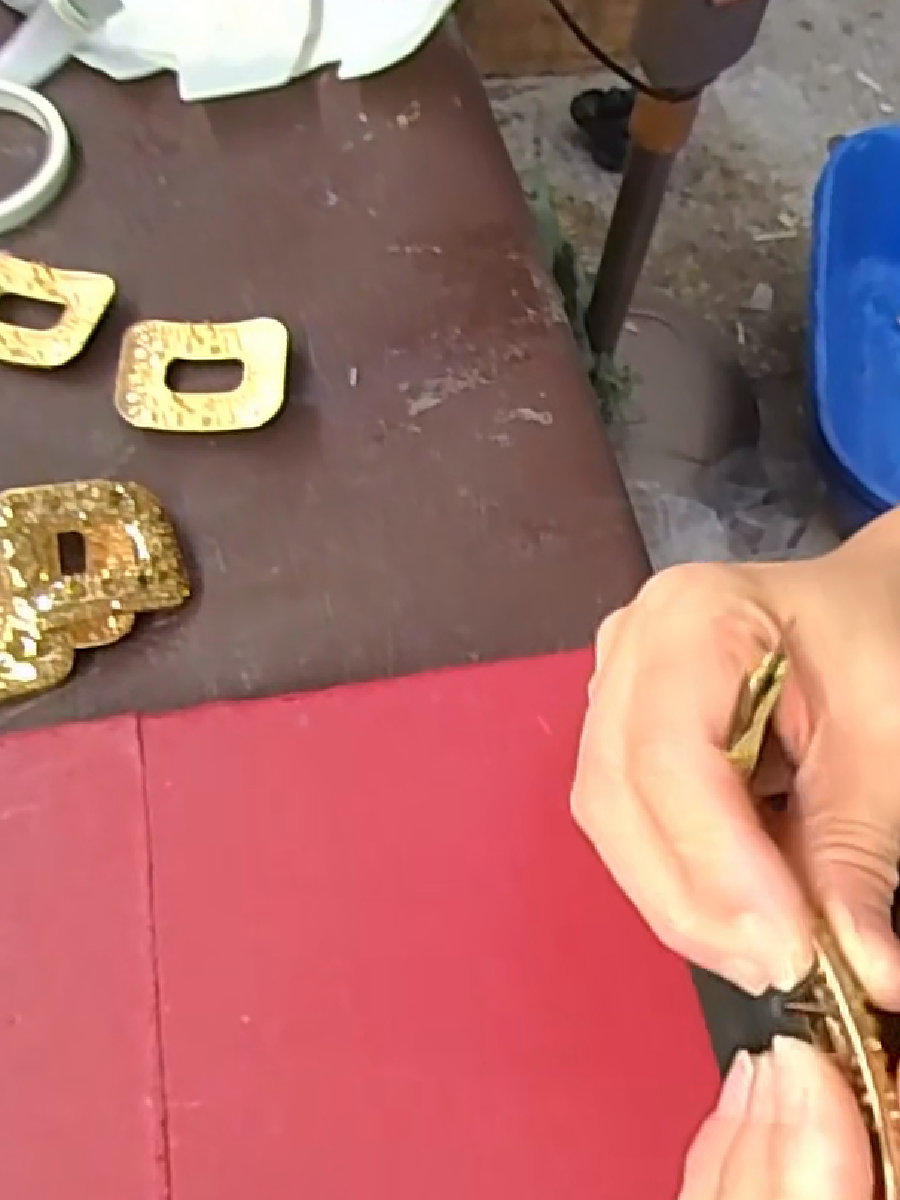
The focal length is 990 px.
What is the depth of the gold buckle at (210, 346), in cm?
35.5
